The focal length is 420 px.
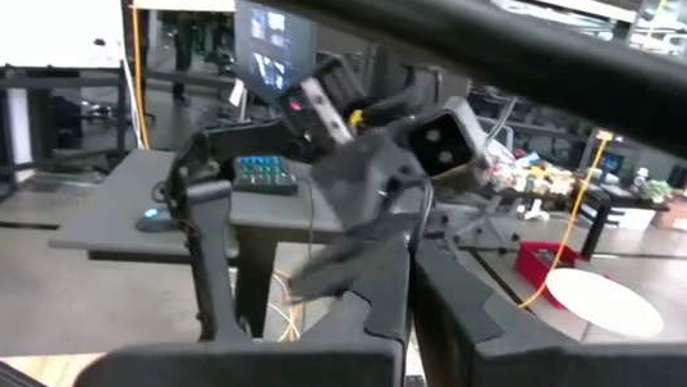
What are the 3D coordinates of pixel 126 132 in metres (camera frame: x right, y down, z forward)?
(-1.540, -0.433, 3.028)

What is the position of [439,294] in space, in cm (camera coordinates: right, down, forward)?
(1.7, 1.8, 7.3)

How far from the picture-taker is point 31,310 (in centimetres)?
189.9

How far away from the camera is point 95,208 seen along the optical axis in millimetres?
970

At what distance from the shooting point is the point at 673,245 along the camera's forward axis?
374.8 cm

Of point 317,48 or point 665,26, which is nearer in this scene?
point 317,48

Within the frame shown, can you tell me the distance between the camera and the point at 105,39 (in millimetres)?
2616

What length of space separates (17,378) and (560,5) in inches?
163.26

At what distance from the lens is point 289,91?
280mm

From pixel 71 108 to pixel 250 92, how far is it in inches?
92.80

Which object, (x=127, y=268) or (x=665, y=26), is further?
(x=665, y=26)

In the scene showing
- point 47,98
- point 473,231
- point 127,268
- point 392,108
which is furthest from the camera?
point 473,231

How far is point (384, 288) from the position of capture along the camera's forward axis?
2.97 inches

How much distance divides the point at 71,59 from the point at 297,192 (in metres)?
2.221

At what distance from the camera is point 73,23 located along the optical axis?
245.1 cm

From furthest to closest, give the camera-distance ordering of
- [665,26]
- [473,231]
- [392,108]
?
[665,26], [473,231], [392,108]

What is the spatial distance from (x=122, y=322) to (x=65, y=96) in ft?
5.923

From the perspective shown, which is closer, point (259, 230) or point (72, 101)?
point (259, 230)

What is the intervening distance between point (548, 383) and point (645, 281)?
153.95 inches

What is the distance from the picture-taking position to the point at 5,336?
69.08 inches

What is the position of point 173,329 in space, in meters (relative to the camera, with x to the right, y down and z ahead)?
(-0.761, 0.613, 1.921)

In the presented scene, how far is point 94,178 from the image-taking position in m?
3.040

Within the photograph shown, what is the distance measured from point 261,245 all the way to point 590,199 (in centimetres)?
223.5
